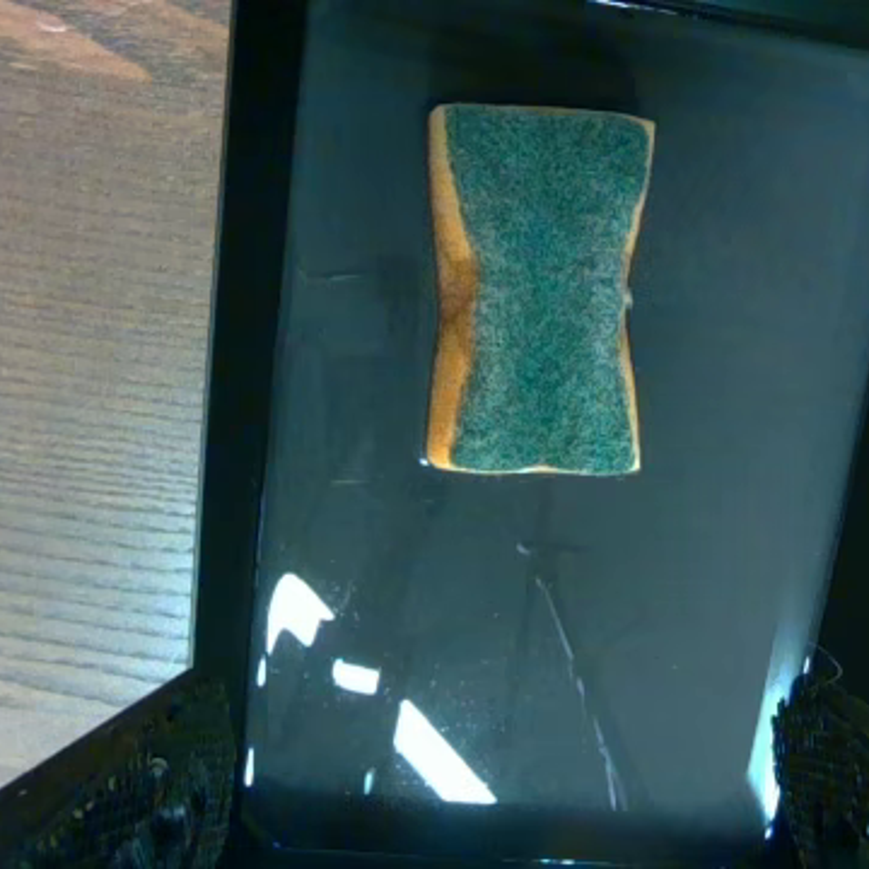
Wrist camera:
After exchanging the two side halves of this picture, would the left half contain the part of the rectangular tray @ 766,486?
yes
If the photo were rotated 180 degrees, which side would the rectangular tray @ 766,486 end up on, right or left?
left
